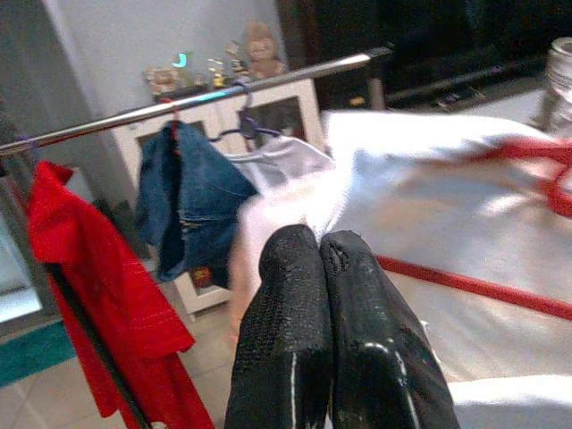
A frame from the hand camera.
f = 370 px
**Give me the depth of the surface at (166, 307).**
About 60.3 cm

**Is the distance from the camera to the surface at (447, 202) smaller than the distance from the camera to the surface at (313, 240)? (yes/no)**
No

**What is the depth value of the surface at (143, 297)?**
About 58.0 cm

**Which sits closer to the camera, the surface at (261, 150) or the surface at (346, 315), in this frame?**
The surface at (346, 315)

